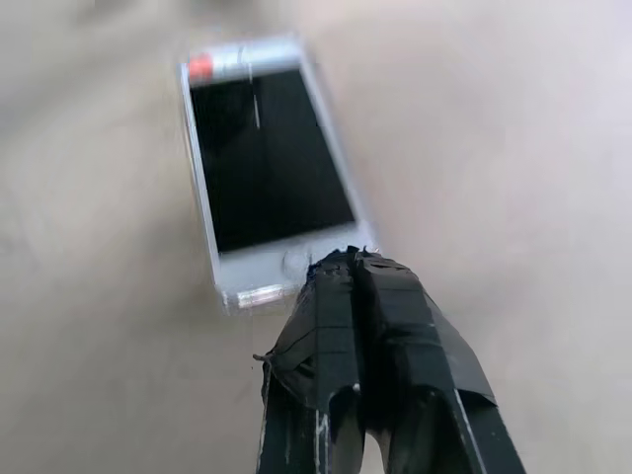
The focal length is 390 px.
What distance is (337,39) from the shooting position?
184 mm

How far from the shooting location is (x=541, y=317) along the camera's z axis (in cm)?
13.1

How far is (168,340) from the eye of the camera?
130mm

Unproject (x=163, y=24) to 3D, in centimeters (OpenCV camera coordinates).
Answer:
(-7.2, -10.4, 18.8)

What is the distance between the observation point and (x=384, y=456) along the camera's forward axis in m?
0.069

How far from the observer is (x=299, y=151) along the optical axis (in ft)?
0.516

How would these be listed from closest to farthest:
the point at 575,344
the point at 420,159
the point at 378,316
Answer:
the point at 378,316, the point at 575,344, the point at 420,159

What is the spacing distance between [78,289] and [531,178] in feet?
0.579

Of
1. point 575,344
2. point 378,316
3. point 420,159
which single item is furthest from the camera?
point 420,159

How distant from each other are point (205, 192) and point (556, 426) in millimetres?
140

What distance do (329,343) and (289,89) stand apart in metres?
0.137

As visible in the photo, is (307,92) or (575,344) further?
(307,92)

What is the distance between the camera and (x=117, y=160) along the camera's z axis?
0.158 metres

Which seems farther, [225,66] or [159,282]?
[225,66]

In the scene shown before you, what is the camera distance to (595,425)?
0.380 ft

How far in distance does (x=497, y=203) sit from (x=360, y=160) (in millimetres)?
55

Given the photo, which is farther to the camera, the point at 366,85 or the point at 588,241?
the point at 366,85

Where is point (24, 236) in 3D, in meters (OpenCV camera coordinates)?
(-0.109, 0.000, 0.146)

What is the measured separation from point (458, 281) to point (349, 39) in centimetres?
12.4

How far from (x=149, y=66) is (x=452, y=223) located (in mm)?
150

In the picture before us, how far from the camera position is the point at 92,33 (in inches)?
7.26

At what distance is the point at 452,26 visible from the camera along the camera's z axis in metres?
0.189

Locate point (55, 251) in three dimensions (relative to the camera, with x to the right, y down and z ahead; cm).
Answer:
(-9.5, 0.5, 14.4)
